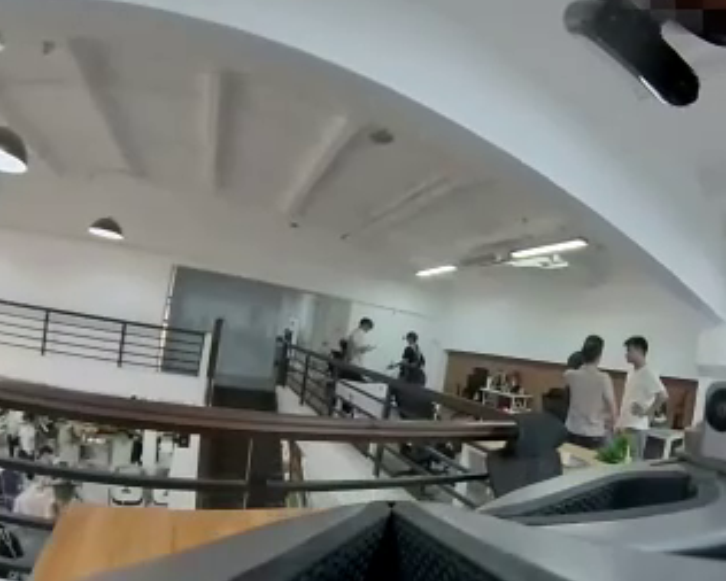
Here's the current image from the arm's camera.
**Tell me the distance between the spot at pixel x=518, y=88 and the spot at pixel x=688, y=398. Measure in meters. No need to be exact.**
4.3 metres

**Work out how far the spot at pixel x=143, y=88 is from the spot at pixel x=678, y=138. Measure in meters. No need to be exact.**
5.5 metres

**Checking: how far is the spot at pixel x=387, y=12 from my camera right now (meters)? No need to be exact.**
1.2 metres

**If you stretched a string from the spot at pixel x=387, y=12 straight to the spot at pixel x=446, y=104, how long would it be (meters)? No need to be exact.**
0.5 metres

